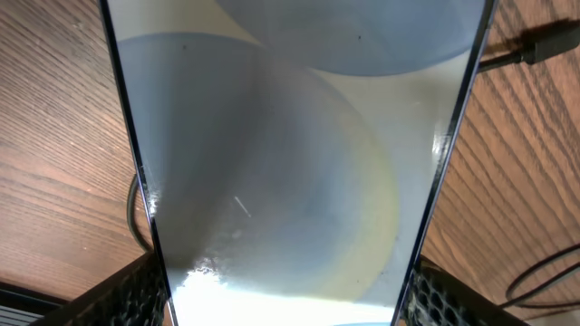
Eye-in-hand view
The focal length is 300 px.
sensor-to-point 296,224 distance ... 76 mm
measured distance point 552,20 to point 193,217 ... 165 mm
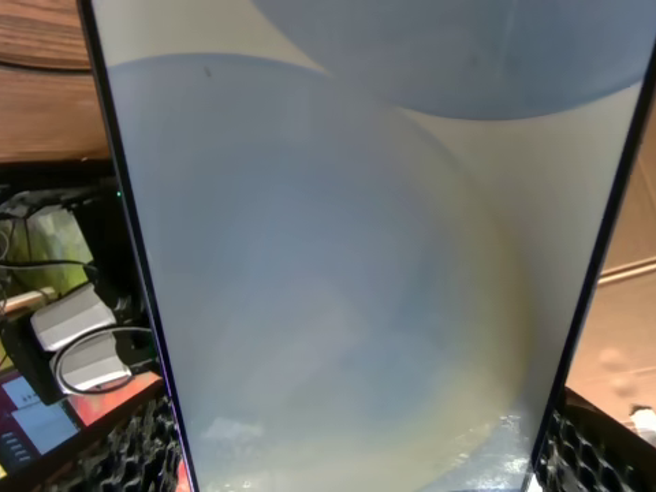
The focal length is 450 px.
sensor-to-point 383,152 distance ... 62 mm
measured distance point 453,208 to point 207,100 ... 38 mm
